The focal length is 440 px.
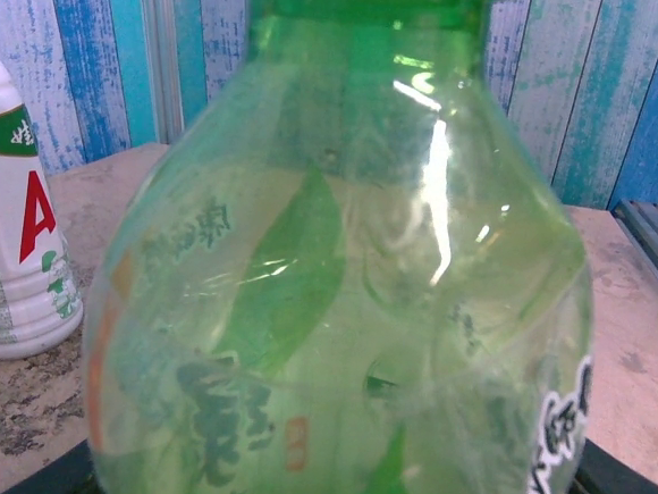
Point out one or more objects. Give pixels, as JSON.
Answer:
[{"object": "thin bottle", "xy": [342, 295]}]

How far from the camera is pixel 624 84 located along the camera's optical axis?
55.6 cm

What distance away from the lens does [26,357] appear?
0.28m

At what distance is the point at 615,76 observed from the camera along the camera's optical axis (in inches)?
21.86

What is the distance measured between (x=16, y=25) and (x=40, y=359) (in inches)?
17.75

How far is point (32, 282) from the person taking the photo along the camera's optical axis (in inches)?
10.19

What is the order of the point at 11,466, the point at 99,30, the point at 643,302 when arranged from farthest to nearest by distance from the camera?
the point at 99,30
the point at 643,302
the point at 11,466

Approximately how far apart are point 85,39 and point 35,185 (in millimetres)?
473

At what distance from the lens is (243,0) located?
0.67 metres

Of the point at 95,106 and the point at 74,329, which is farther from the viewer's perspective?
the point at 95,106

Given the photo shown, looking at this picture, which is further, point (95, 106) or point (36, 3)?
point (95, 106)

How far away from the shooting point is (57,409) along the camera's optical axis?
24.3cm

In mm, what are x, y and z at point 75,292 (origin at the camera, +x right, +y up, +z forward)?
(-169, -30, 295)

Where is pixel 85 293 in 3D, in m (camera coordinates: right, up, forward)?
(-0.188, -0.036, 0.343)

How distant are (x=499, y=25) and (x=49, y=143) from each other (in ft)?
2.02

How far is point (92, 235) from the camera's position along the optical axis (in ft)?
1.41

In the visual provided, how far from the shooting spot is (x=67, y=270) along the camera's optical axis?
11.22 inches

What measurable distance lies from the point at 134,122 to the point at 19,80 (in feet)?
0.66
